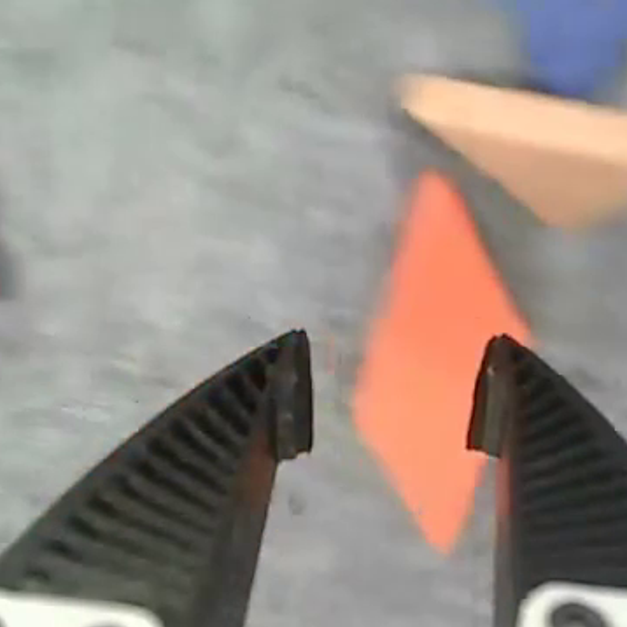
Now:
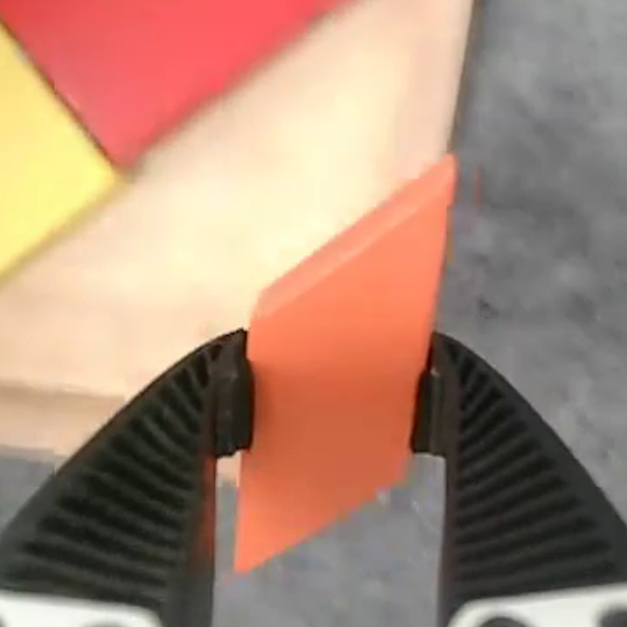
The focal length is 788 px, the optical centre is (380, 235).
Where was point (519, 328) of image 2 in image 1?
[66, 78]
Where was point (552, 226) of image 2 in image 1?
out of view
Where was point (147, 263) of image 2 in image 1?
out of view
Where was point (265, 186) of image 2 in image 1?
out of view
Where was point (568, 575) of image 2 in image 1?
on the gripper
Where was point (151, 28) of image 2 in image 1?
out of view
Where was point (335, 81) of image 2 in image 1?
out of view
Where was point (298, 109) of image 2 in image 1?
out of view
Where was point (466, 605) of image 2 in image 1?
on the gripper
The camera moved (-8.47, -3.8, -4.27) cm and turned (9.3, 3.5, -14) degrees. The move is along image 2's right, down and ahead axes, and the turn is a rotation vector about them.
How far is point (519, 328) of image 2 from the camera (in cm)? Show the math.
In image 1: (66, 78)
Lens distortion: small
Corrected for the turn = (66, 78) rotated by (-9.3, -3.5, 14) degrees = (51, 128)
Shift in x = 51 - 519 = -468 px
Pixels from centre = 51 - 380 = -329 px
Depth = (focal length · move right - pixels from centre · move ahead) / shift = (788 · (-8.47) - (-329) · (-4.27)) / (-468) = (-6674.36 - 1404.83) / (-468) = -8079.19 / (-468) = 17.3 cm
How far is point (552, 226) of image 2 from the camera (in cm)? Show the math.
In image 1: out of view, so can't triangulate
Depth by eye ≈ 16.9 cm
